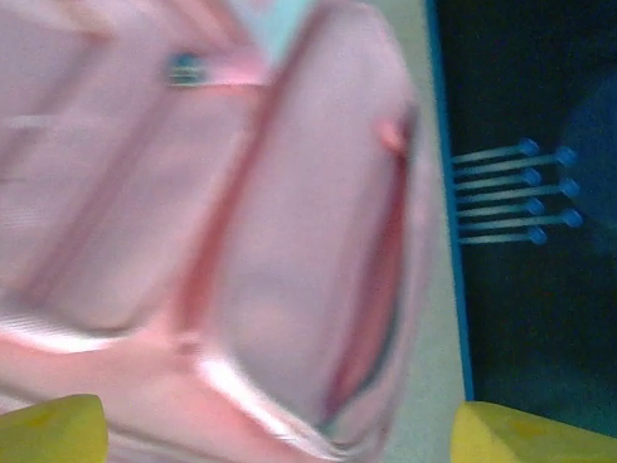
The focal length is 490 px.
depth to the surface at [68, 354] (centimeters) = 14
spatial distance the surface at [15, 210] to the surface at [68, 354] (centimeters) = 5
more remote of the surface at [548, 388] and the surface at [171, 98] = surface at [548, 388]
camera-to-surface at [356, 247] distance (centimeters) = 25
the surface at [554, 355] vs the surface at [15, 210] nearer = surface at [15, 210]
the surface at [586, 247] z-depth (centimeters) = 60
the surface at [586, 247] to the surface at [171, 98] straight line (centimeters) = 58
